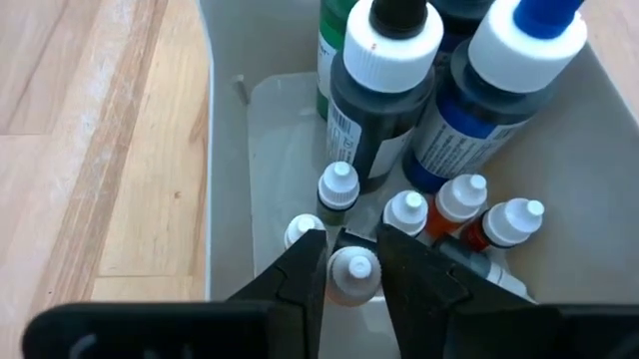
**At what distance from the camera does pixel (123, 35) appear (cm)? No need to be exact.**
22 cm.

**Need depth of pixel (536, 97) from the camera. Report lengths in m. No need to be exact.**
0.10 m.

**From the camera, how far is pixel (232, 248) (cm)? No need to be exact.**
13 cm.

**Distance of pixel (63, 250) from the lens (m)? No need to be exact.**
0.16 m.

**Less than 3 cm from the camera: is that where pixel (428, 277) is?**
No.

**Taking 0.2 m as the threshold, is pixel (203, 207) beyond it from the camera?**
No.

